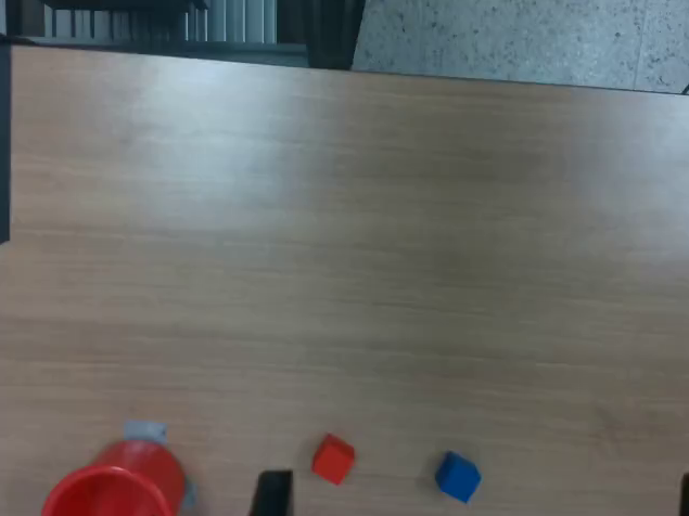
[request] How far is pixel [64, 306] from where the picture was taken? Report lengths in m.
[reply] approximately 0.532 m
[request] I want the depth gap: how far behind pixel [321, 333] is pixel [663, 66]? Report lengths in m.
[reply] approximately 0.689 m
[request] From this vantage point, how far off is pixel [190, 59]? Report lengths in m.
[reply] approximately 0.513 m
